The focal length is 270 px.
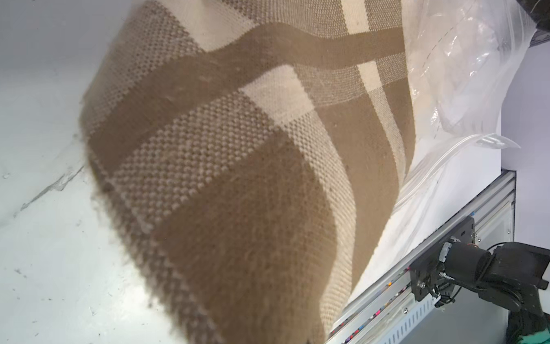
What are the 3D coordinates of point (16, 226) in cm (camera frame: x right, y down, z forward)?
(-17.9, 3.5, 19.4)

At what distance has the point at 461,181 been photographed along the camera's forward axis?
1.623ft

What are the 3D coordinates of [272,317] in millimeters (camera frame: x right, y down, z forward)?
(-1, 33, 66)

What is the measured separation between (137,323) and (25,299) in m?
0.081

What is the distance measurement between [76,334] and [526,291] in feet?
1.756

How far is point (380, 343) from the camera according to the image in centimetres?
42.7

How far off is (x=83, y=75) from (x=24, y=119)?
4.6 centimetres

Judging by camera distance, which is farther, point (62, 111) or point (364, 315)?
point (364, 315)

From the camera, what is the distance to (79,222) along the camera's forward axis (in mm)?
212

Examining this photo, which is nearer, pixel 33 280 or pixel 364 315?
pixel 33 280

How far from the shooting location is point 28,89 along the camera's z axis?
0.623 feet

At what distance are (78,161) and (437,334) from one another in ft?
2.076

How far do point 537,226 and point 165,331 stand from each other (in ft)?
2.671

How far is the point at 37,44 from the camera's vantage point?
0.190 meters

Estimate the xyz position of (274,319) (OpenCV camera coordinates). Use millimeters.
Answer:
(0, 34, 66)

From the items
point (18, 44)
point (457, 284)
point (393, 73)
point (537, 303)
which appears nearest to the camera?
point (18, 44)

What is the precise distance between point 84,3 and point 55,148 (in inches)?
3.86

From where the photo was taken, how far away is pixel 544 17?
0.223m

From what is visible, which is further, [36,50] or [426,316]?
[426,316]

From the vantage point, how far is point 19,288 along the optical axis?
0.651ft

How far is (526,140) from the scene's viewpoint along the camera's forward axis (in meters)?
0.584

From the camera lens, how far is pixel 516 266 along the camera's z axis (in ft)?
1.293

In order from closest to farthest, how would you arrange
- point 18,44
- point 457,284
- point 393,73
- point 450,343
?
point 18,44, point 393,73, point 457,284, point 450,343
